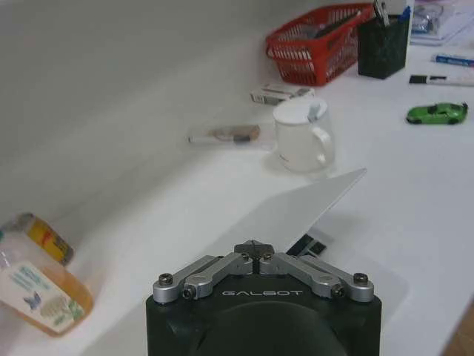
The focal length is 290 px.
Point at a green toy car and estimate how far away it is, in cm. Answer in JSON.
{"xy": [437, 113], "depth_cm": 47.4}
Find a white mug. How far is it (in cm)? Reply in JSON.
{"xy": [303, 135], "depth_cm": 43.0}
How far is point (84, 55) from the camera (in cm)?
49.8
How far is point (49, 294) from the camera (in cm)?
33.0
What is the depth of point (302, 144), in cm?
44.0
